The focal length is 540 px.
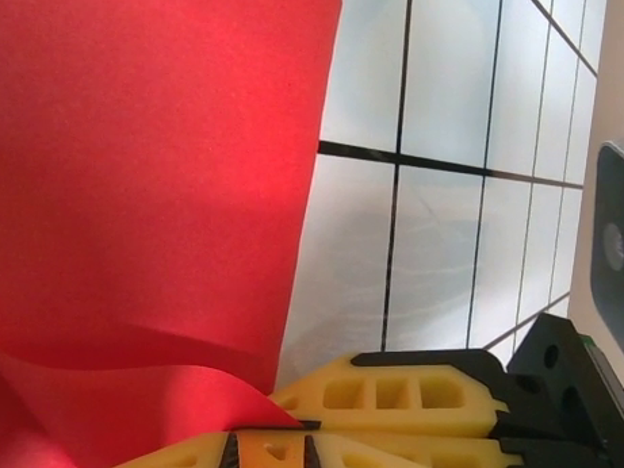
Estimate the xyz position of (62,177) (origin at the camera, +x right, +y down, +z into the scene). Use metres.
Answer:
(-0.044, -0.010, 0.092)

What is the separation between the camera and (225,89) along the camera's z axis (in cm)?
12.3

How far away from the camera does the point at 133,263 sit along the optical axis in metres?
0.106

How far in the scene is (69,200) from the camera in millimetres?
93

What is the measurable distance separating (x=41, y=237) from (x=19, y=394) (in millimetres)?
28

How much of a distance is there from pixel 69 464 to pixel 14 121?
65 mm

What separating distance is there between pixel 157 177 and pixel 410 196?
4.90 inches

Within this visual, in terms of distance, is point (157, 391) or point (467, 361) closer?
point (157, 391)

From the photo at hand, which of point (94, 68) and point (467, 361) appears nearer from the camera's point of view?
point (94, 68)

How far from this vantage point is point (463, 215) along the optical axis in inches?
10.38

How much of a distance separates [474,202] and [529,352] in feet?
0.413

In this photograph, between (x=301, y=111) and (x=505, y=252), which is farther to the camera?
(x=505, y=252)

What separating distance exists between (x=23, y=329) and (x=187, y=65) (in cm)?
6.3

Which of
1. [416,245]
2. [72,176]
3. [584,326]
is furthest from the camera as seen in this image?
[584,326]

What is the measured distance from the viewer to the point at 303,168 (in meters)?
0.151

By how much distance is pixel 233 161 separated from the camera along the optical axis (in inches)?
5.02

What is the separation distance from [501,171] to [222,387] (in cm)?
23.3

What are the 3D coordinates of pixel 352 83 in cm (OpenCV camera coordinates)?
(1.2, -4.6, 16.9)

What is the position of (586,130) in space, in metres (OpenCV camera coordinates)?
(0.244, -0.092, 0.503)

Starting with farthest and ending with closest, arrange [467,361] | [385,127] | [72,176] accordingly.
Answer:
[385,127] > [467,361] > [72,176]

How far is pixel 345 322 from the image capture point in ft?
0.591

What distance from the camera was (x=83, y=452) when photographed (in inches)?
3.83

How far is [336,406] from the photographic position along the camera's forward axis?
143 millimetres
